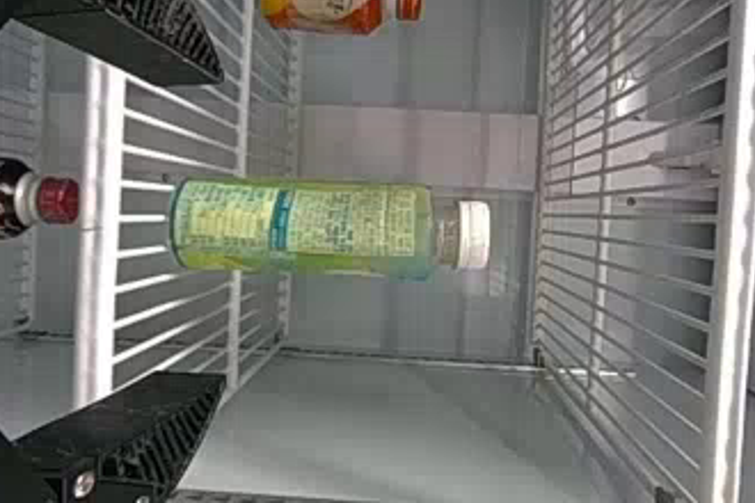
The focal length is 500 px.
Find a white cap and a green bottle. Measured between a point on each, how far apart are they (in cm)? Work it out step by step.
White cap: pixel (474, 211), depth ≈ 28.4 cm
Green bottle: pixel (371, 229), depth ≈ 27.1 cm
Difference in the image plane ≈ 5.9 cm
Depth difference = 28.4 − 27.1 = 1.3 cm
Distance = √(difference in the image plane² + depth difference²) = √(5.9² + 1.3²) = 6.0 cm
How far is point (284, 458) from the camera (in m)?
0.31
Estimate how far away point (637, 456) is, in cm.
33.1
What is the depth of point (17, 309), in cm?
54.3
